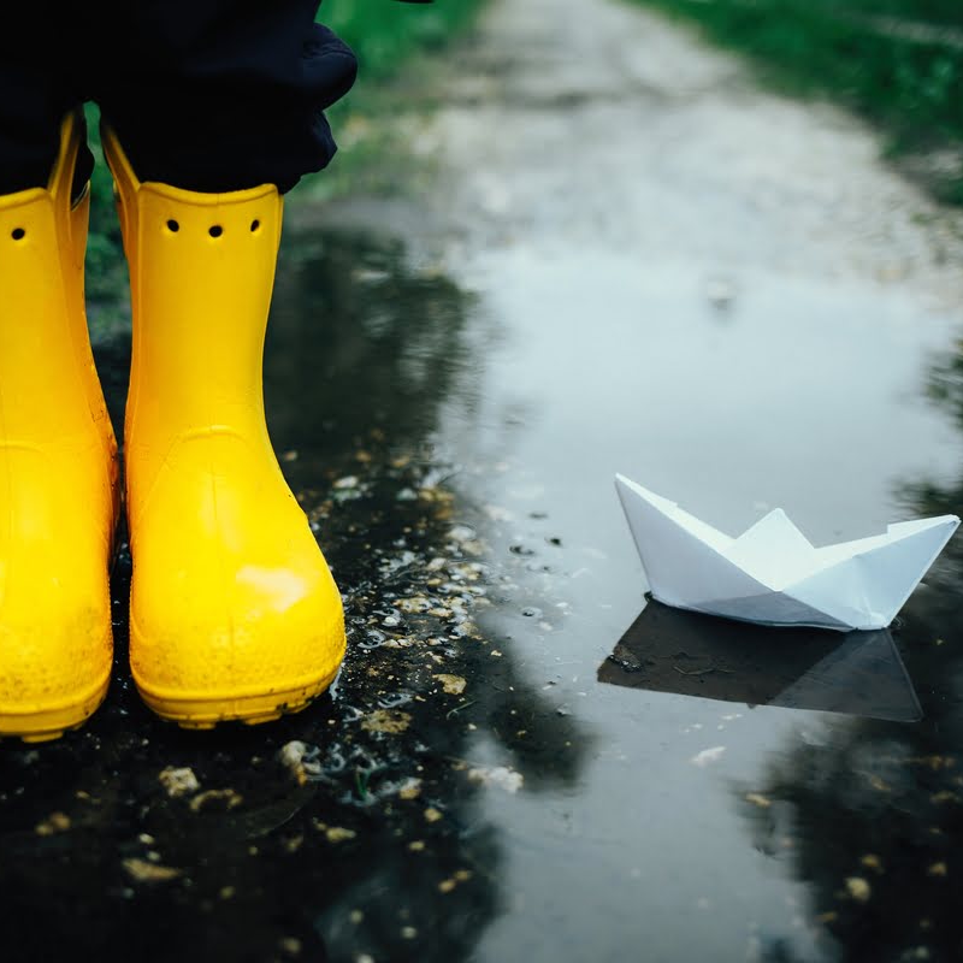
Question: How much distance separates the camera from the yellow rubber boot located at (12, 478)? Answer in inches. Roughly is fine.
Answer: ~25 inches.

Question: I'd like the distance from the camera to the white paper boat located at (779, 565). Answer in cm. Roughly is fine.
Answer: ~71 centimetres.

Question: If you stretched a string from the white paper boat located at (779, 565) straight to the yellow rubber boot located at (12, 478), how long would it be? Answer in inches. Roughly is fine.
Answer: ~12 inches.

